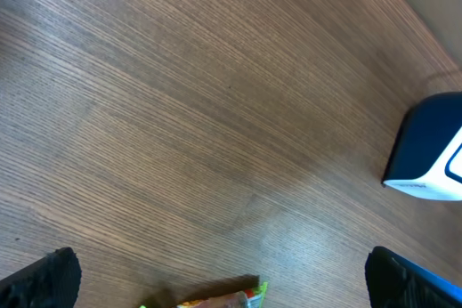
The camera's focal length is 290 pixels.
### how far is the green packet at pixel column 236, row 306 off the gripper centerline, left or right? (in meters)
right: 0.012 meters

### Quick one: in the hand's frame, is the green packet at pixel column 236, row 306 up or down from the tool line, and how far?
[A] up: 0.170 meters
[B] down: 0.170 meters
B

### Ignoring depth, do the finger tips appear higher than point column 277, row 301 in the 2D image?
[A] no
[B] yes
B

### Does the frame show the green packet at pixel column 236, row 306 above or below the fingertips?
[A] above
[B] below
B

